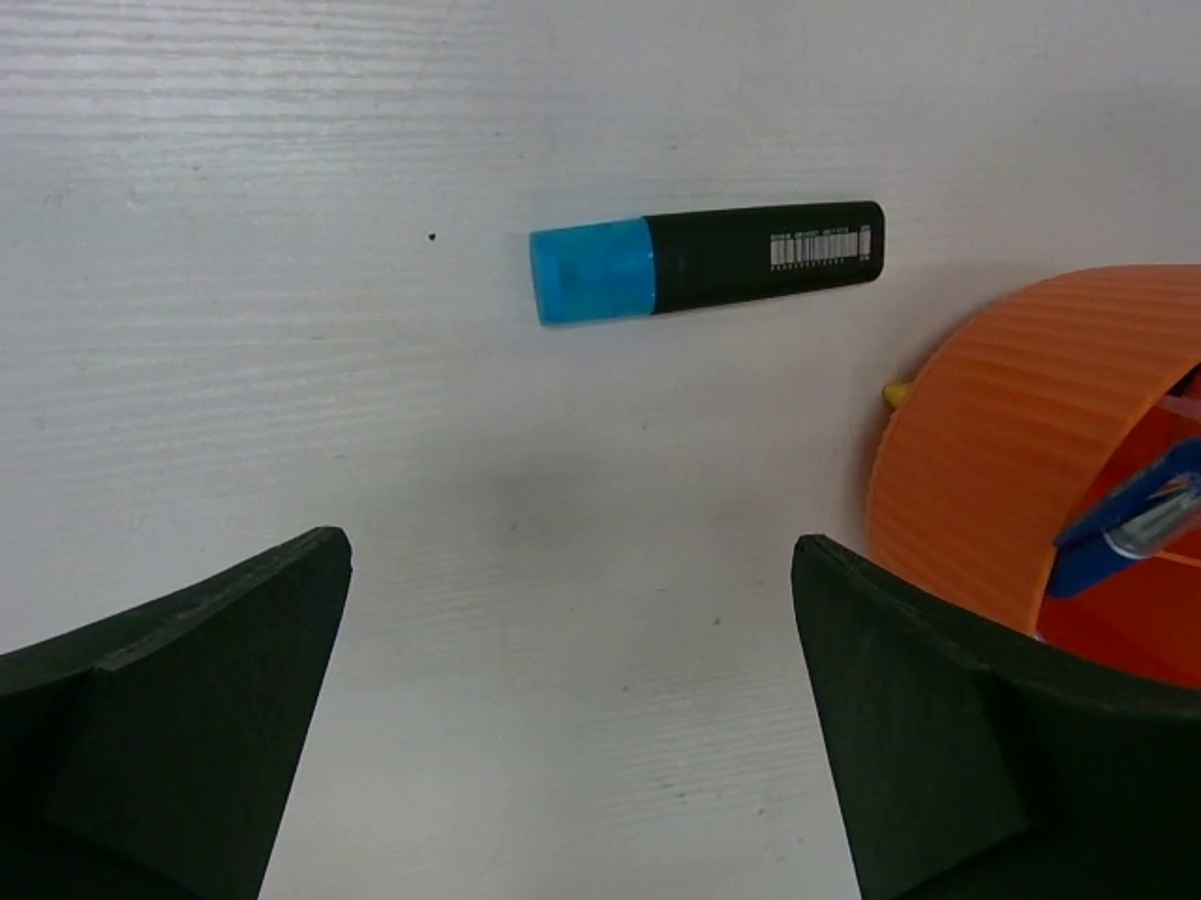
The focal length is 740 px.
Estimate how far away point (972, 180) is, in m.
0.227
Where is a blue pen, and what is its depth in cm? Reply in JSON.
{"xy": [1153, 507], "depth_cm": 12.5}
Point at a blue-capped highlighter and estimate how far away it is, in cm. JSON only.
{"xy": [682, 261], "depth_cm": 20.1}
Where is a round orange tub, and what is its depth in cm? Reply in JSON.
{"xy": [1033, 413], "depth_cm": 16.8}
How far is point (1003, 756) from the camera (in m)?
0.072
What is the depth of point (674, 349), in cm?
22.5
